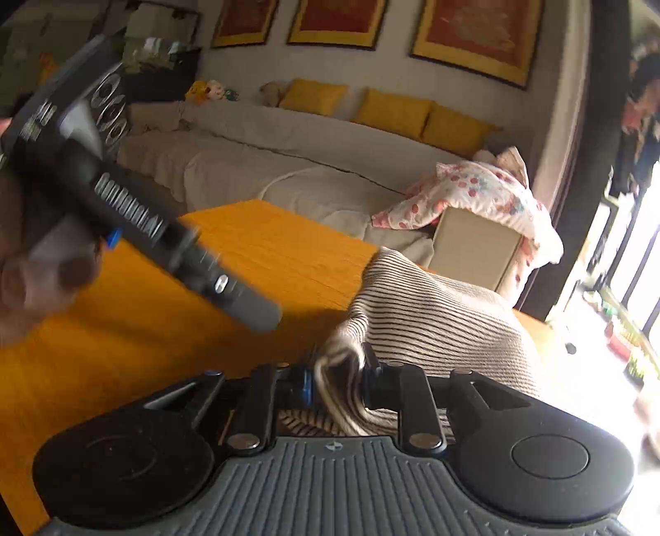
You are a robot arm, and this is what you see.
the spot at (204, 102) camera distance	1952 mm
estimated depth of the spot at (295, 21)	1630 mm
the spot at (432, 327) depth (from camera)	165 mm
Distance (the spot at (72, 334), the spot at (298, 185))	1000 mm
